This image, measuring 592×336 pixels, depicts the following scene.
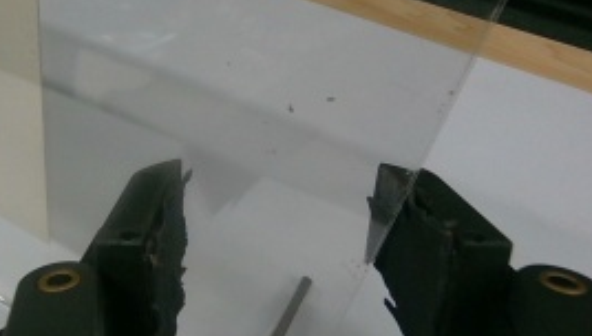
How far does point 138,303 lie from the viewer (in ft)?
0.237

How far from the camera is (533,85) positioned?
34.0cm

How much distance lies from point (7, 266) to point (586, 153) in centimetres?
31.6

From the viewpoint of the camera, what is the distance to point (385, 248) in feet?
0.313

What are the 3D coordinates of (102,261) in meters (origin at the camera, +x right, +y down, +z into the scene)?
(-0.029, 0.014, 0.070)

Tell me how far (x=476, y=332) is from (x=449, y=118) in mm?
240

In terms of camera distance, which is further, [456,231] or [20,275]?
[20,275]

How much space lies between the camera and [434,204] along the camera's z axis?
0.285 feet

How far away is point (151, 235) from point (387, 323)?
159mm

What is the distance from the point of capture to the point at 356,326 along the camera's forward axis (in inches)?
8.13

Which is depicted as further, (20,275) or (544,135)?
(544,135)

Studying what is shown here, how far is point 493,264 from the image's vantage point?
0.251ft

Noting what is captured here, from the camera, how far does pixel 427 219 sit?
84 mm

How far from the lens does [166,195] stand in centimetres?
8.6

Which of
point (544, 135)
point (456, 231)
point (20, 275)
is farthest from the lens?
point (544, 135)

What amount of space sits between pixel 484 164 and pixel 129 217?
0.245m

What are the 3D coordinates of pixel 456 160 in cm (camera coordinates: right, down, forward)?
(8.8, -0.4, 28.1)

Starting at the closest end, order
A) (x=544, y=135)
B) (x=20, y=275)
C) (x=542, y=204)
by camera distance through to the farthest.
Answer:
(x=20, y=275) < (x=542, y=204) < (x=544, y=135)

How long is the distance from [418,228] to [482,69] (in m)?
0.285

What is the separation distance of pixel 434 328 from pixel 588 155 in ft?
0.877

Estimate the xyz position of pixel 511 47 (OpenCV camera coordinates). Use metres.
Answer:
(0.167, -0.094, 0.404)

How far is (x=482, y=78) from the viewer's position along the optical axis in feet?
1.099
